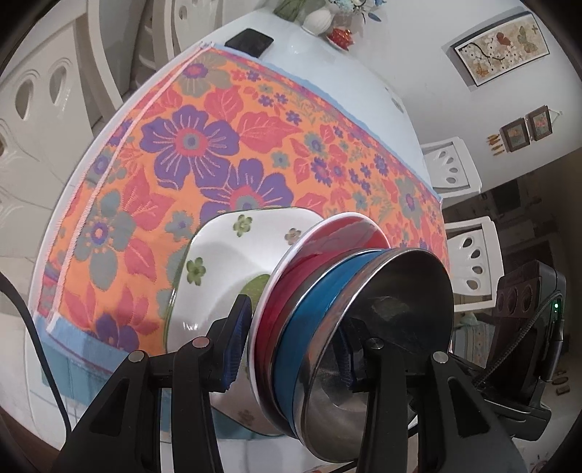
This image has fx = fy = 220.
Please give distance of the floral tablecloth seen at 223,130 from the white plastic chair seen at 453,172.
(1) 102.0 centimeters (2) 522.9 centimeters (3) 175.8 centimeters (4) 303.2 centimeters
1

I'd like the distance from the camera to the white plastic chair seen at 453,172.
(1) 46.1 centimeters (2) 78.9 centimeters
2

